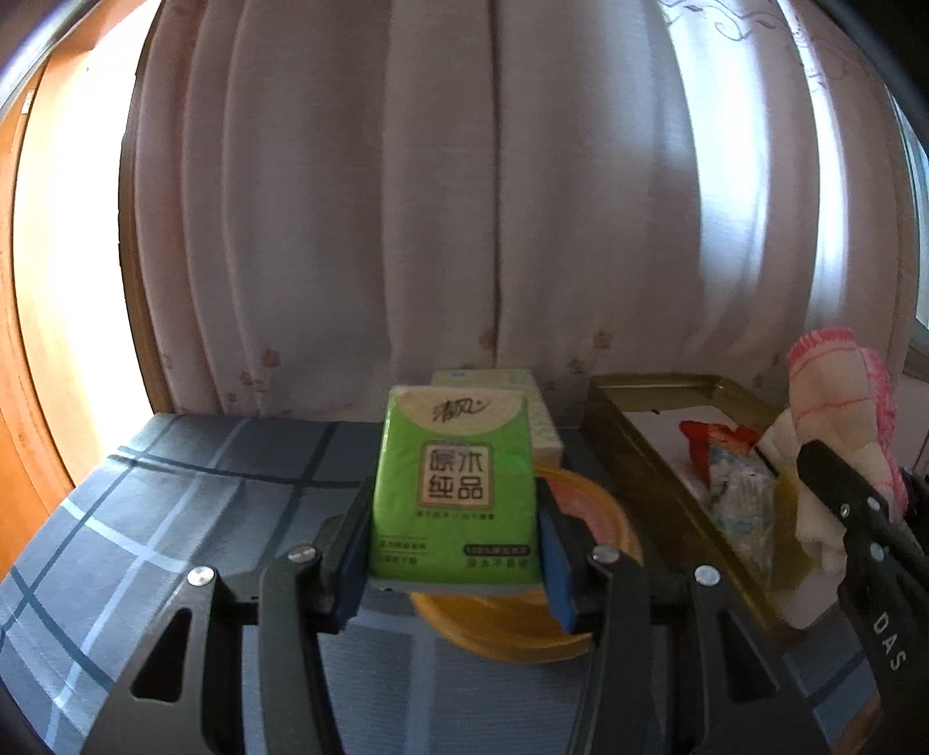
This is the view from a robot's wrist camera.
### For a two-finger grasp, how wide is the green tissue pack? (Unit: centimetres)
About 4.8 cm.

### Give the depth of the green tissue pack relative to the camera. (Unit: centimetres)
About 10.4 cm.

